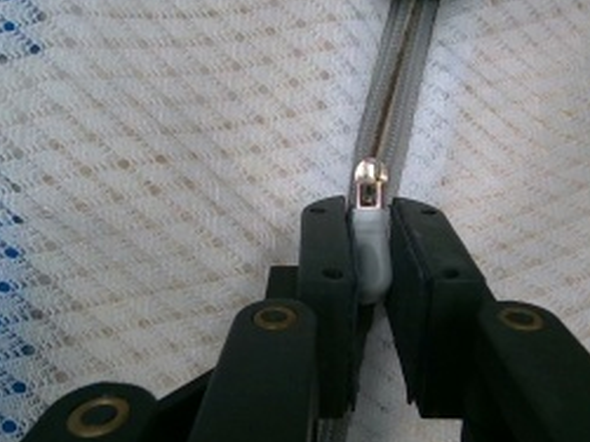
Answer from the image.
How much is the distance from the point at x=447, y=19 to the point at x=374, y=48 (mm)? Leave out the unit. 20
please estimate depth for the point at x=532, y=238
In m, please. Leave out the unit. 0.110
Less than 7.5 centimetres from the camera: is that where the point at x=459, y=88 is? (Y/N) N
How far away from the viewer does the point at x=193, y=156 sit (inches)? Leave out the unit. 4.4
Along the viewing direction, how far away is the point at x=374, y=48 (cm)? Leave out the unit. 11.7
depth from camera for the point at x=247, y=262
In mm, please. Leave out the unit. 108
